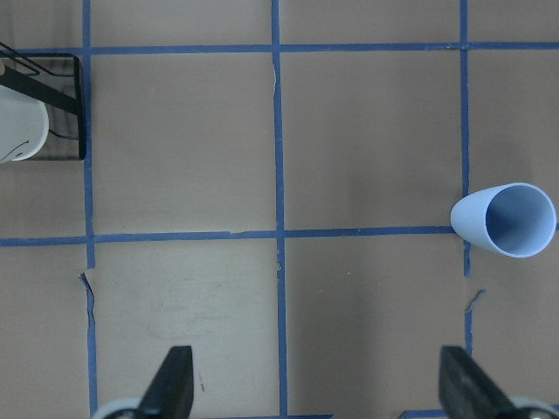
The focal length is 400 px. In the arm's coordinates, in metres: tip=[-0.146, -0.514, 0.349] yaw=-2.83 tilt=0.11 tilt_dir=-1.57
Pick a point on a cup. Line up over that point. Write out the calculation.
Cup: pixel (509, 220)
Spot straight below the gripper: (284, 252)
Offset right in the picture ≈ 0.273 m
Offset up in the picture ≈ 0.038 m
Picture right, in the arm's axes = (cos(yaw), sin(yaw)) = (cos(-2.83), sin(-2.83)) = (-0.952, -0.307)
Picture up, in the arm's axes = (-sin(yaw), cos(yaw)) = (0.307, -0.952)
Move = offset right × picture right + offset up × picture up = 0.273 × (-0.952, -0.307) + 0.038 × (0.307, -0.952) = (-0.248, -0.120) m
Goal = tip + move = (-0.146, -0.514) + (-0.248, -0.120) = (-0.394, -0.634) m
Distance to move = √((-0.248)² + (-0.120)²) = 0.276 m
Lined up before moving (within 0.02 m)? 0.276 ≥ 0.02, so no
